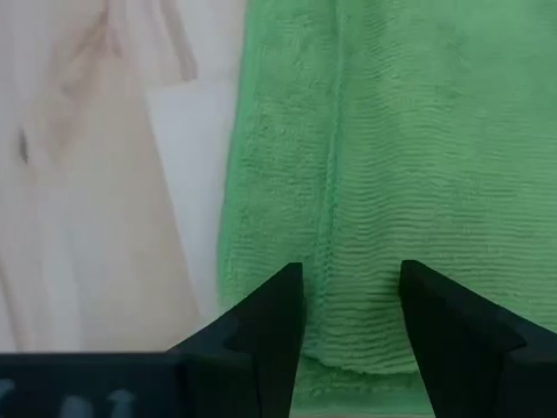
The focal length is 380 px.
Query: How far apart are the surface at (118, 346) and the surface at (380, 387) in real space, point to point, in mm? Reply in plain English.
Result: The straight-line distance between the surface at (118, 346) and the surface at (380, 387) is 78 millimeters.
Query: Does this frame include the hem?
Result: yes
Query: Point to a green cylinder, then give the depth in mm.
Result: I can't find the green cylinder in this picture.
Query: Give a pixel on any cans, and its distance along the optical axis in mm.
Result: I'd need a view that shows the cans, and this one doesn't.
